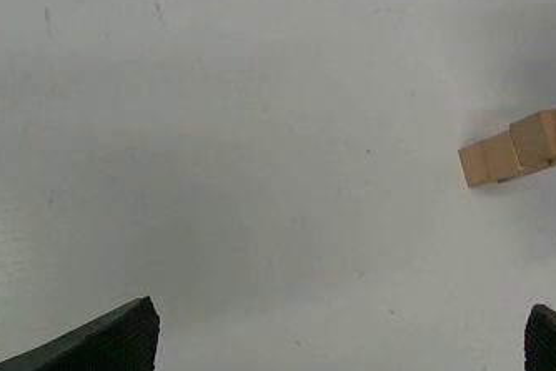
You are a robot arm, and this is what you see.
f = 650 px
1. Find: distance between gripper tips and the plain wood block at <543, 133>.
31.0 cm
